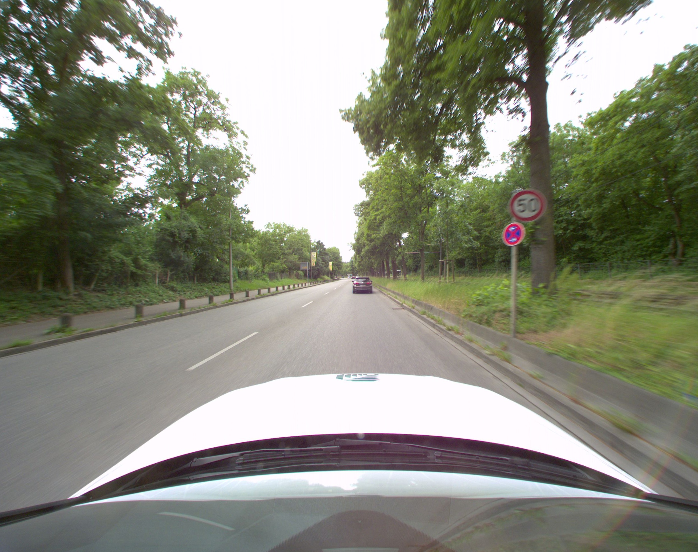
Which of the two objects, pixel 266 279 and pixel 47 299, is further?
pixel 266 279

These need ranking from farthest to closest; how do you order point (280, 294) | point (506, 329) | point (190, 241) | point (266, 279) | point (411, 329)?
point (266, 279), point (280, 294), point (190, 241), point (411, 329), point (506, 329)

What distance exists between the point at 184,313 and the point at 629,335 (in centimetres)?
1418

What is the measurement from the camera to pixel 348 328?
752cm

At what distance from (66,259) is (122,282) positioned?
3834 millimetres

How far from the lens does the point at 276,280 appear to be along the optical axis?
42.3m

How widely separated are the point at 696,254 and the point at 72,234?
32955 millimetres

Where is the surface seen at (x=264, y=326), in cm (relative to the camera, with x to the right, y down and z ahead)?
(-268, 154, 784)

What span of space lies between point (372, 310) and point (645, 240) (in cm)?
1923

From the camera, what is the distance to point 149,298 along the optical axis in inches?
595

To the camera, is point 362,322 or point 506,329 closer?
point 506,329

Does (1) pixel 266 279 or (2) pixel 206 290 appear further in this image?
(1) pixel 266 279

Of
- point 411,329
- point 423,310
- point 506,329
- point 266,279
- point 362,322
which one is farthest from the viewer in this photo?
point 266,279

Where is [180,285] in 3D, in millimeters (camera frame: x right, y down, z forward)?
(-13233, 826, 19917)

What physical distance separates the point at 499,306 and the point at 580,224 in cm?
2211

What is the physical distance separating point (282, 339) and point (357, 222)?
45.8 m

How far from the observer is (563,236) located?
22108mm

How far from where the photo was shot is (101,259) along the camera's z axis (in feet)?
45.3

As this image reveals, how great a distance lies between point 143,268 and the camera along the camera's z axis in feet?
54.3

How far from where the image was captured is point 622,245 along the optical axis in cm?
1886

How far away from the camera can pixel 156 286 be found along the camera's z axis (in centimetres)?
1788

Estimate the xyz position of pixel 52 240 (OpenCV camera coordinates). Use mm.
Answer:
(-12964, -1423, 11253)

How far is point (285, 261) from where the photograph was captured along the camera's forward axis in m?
53.6
